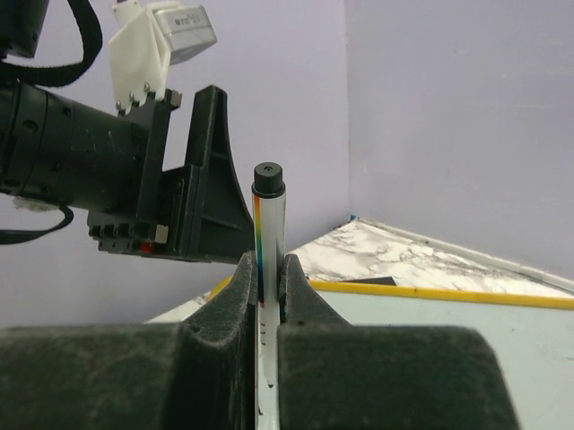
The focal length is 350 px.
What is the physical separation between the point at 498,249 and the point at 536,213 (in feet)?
0.283

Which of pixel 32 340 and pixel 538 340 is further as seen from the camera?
pixel 538 340

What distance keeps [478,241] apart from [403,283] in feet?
0.587

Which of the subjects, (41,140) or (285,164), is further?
(285,164)

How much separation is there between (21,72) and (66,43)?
27.9 centimetres

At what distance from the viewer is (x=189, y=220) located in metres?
0.185

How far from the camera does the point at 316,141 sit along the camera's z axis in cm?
67.1

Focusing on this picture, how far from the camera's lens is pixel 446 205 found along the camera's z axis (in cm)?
61.8

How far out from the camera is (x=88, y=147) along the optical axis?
0.175m

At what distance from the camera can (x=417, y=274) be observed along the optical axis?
539 mm

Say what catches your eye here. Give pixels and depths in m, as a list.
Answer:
- white marker [268,235]: 0.116 m

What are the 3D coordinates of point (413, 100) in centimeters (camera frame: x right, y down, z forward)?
(21.2, -20.0, 59.9)

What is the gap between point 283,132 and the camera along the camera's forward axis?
614 millimetres

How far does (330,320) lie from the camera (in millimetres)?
81

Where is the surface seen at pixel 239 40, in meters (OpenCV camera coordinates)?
(-0.075, -0.261, 0.515)

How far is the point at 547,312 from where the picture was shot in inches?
6.86

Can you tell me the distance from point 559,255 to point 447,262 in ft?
0.499

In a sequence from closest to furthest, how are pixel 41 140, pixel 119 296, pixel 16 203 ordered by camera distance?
1. pixel 41 140
2. pixel 16 203
3. pixel 119 296
